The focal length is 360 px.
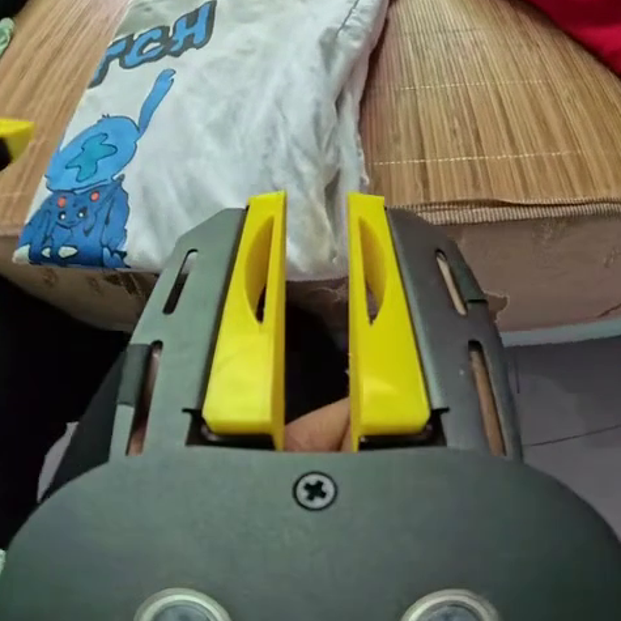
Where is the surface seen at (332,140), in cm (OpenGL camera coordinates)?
(1.8, 13.4, -26.9)

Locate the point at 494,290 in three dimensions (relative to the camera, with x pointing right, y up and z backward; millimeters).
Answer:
(180, 13, -335)

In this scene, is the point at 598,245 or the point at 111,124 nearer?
the point at 598,245

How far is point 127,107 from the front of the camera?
35.8 centimetres

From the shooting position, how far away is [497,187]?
263mm

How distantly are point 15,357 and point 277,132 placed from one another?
1.555 ft

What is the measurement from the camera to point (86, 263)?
322 millimetres

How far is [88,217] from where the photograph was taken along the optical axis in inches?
12.82

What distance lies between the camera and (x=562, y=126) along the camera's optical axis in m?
0.26

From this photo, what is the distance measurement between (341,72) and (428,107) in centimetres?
8.9

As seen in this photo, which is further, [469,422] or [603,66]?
[603,66]

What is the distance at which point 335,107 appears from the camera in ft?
0.90

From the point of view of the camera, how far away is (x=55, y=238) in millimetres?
331

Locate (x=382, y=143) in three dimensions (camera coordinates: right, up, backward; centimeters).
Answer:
(6.4, 14.5, -29.5)

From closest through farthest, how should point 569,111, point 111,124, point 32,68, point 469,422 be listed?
point 469,422, point 569,111, point 111,124, point 32,68

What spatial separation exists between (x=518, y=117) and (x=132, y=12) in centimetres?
54.8

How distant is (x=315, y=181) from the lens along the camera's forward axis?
0.867ft

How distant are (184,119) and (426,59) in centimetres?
26.5

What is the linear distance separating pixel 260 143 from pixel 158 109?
0.518 ft

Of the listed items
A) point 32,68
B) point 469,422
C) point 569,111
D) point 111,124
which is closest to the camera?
point 469,422

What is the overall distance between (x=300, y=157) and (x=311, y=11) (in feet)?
0.71

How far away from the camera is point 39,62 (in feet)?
1.59
